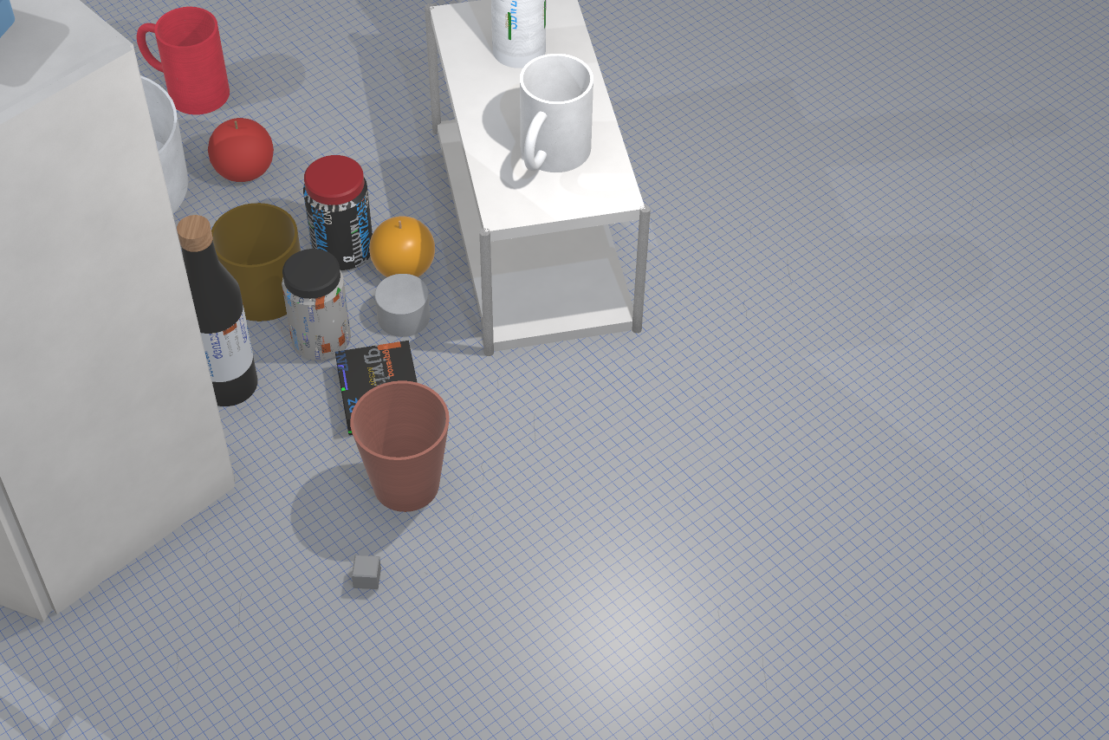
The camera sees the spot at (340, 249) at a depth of 6 ft.
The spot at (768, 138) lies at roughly 7 ft from the camera.
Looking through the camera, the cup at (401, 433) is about 6 ft away.
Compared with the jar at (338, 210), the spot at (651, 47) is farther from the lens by 1 ft.
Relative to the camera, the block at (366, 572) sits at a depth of 5 ft.
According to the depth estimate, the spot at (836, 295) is 6 ft from the camera.
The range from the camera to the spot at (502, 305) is 6 ft.
